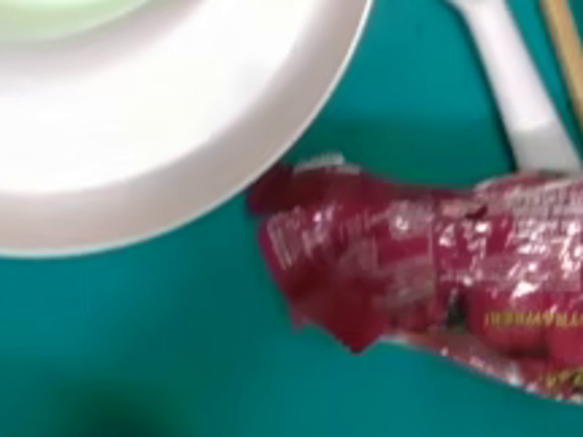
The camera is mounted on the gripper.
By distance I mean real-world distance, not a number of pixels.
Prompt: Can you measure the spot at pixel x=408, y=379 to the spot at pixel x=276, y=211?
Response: 0.069 m

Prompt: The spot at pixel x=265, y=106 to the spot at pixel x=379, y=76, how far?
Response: 0.035 m

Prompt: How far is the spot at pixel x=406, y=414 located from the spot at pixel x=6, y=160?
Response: 0.137 m

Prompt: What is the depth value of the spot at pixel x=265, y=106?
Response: 0.244 m

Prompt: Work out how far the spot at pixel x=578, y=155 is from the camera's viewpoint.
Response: 0.254 m

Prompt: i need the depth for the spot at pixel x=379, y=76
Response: 0.254 m

